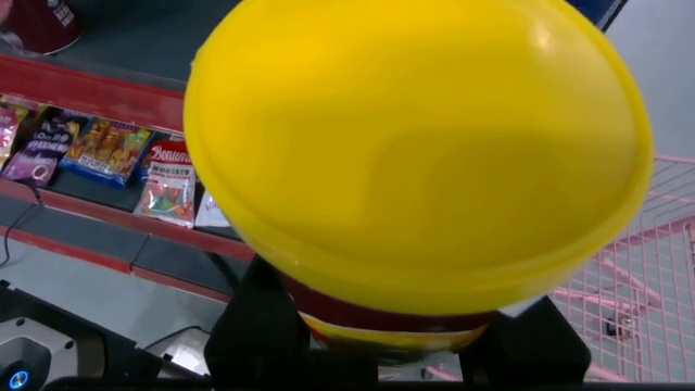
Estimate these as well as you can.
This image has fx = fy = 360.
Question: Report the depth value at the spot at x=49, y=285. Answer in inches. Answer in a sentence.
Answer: The spot at x=49, y=285 appears at a camera distance of 43.7 inches.

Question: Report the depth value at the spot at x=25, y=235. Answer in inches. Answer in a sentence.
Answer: The spot at x=25, y=235 appears at a camera distance of 44.2 inches.

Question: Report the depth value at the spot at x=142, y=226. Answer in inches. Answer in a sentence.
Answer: The spot at x=142, y=226 appears at a camera distance of 27.9 inches.

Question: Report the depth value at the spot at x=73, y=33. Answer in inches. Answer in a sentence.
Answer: The spot at x=73, y=33 appears at a camera distance of 12.5 inches.

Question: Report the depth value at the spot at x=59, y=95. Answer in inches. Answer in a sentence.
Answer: The spot at x=59, y=95 appears at a camera distance of 12.6 inches.

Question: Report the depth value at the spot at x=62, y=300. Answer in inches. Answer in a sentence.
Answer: The spot at x=62, y=300 appears at a camera distance of 43.2 inches.

